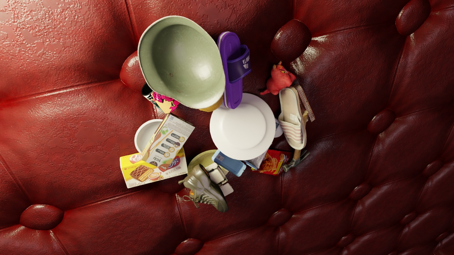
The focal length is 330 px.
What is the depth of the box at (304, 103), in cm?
124.9
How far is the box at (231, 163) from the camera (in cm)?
127.5
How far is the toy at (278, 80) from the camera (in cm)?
115.6
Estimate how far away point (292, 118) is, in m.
1.198
